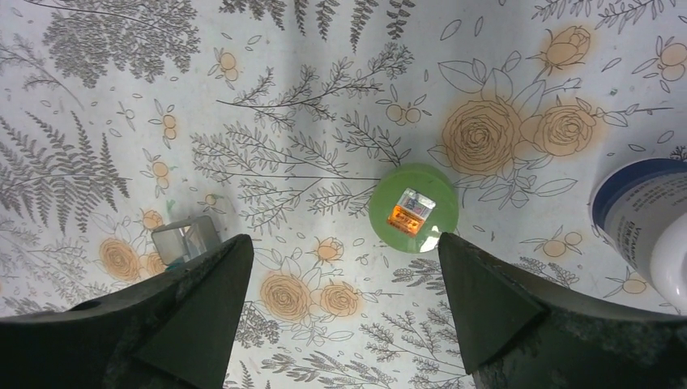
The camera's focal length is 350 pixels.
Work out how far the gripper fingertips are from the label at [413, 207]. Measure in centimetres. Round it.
About 6 cm

